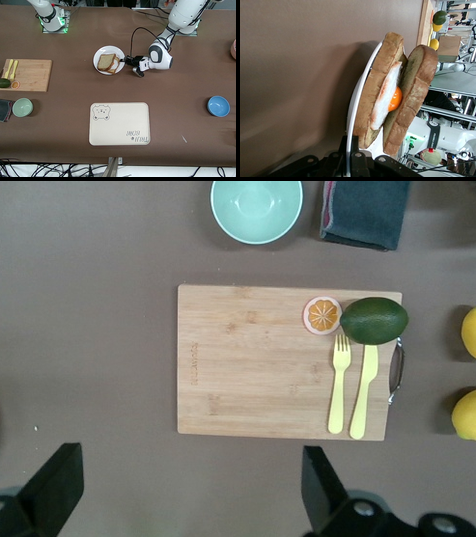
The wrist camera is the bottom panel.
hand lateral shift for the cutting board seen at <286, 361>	Right by 0.114 m
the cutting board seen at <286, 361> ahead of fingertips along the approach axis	0.397 m
